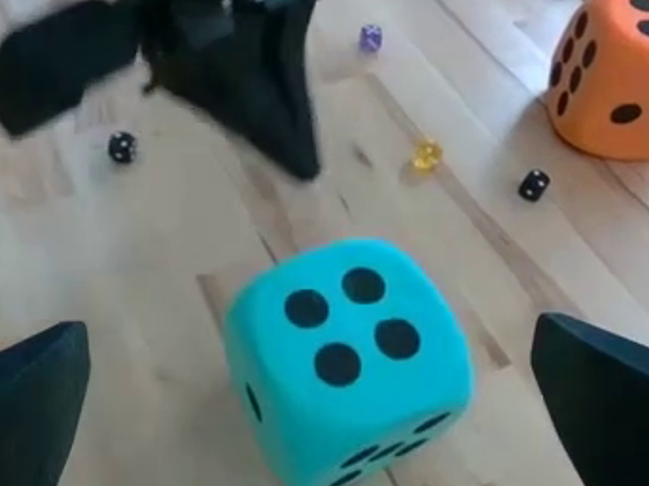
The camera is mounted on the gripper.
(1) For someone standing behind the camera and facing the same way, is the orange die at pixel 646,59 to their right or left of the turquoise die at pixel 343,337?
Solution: right
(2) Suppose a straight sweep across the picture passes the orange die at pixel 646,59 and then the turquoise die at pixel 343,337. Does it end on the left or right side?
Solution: left
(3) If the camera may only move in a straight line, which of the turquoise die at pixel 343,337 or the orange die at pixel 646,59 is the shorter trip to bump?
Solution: the turquoise die
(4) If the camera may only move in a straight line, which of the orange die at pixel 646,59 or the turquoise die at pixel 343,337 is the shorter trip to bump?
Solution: the turquoise die
